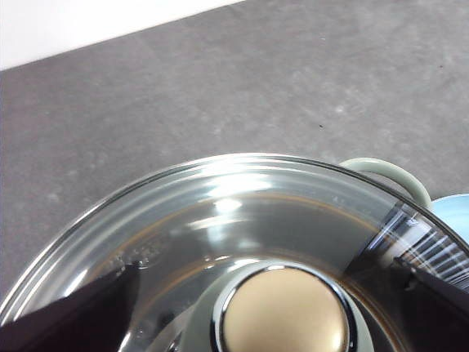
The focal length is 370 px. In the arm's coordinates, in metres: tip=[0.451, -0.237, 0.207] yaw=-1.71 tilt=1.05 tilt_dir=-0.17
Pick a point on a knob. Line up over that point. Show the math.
Knob: at (284, 327)
Spot straight below the gripper: (265, 271)
Error right in the image ≈ 0.006 m
Error up in the image ≈ -0.019 m
Image right, in the arm's axes = (cos(yaw), sin(yaw)) = (cos(-1.71), sin(-1.71)) = (-0.139, -0.990)
Image up, in the arm's axes = (-sin(yaw), cos(yaw)) = (0.990, -0.139)
Move = error right * image right + error up * image up = 0.006 * (-0.139, -0.990) + (-0.019) * (0.990, -0.139) = (-0.020, -0.003) m
Target = tip + move = (0.451, -0.237) + (-0.020, -0.003) = (0.431, -0.240) m
Distance to move = sqrt((-0.020)^2 + (-0.003)^2) = 0.02022 m
Lined up already (within 0.02 m)? 0.02022 >= 0.02, so no
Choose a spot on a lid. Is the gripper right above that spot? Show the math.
Lid: at (244, 204)
Spot straight below the gripper: (265, 271)
Error right in the image ≈ -0.010 m
Error up in the image ≈ 0.071 m
Image right, in the arm's axes = (cos(yaw), sin(yaw)) = (cos(-1.71), sin(-1.71)) = (-0.139, -0.990)
Image up, in the arm's axes = (-sin(yaw), cos(yaw)) = (0.990, -0.139)
Move = error right * image right + error up * image up = -0.010 * (-0.139, -0.990) + 0.071 * (0.990, -0.139) = (0.072, 0.000) m
Target = tip + move = (0.451, -0.237) + (0.072, 0.000) = (0.523, -0.237) m
Distance to move = sqrt(0.072^2 + 0.000^2) = 0.072 m
Lined up (within 0.02 m)? 0.072 >= 0.02, so no
